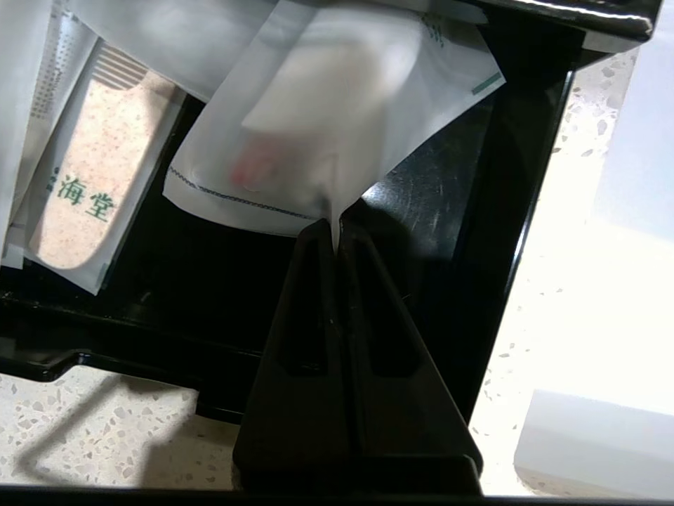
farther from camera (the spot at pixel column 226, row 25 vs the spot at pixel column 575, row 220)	The spot at pixel column 575, row 220
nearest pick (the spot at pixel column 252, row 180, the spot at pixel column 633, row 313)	The spot at pixel column 252, row 180
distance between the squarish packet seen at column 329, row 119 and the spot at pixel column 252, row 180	2.9 centimeters
